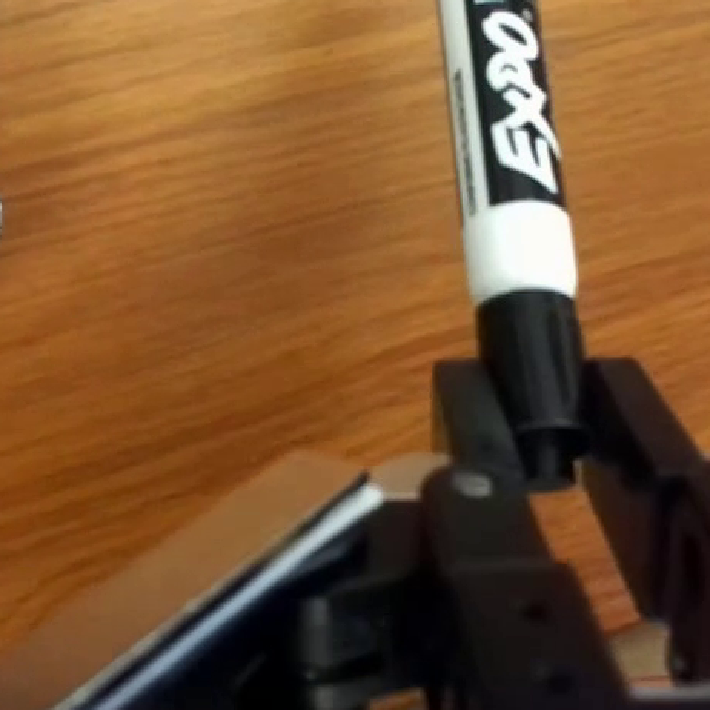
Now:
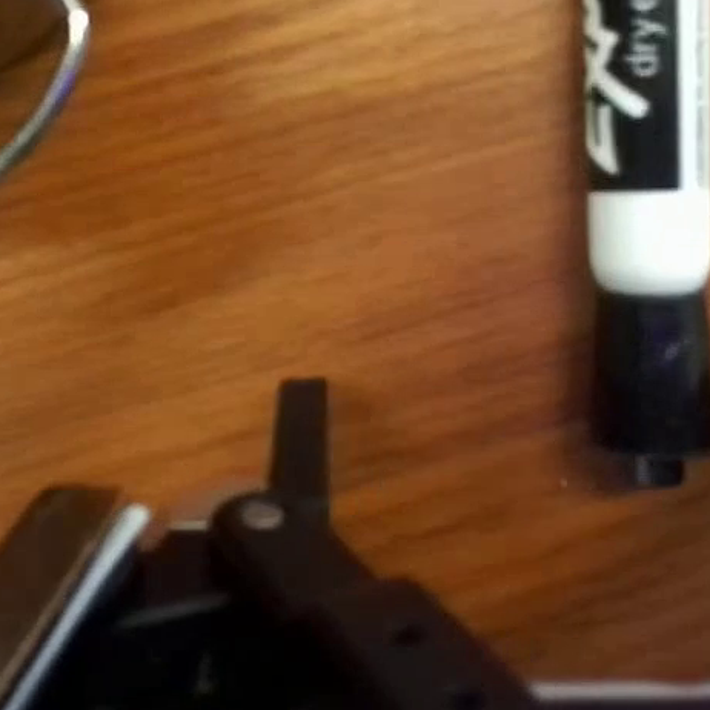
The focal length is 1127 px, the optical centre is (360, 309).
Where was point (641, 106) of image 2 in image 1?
moved
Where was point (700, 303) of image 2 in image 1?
moved
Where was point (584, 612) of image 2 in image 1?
hidden
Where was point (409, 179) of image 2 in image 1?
[162, 274]
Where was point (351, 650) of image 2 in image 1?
on the gripper
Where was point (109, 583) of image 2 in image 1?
on the gripper
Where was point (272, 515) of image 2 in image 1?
on the gripper
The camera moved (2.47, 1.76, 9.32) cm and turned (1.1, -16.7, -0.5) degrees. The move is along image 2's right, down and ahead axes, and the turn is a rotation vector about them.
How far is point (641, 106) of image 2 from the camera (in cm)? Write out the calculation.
Same point in image 1: it moved, so can't triangulate
Depth by eye ≈ 16.3 cm
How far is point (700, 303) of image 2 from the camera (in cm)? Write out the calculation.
Same point in image 1: it moved, so can't triangulate
Depth by eye ≈ 17.0 cm
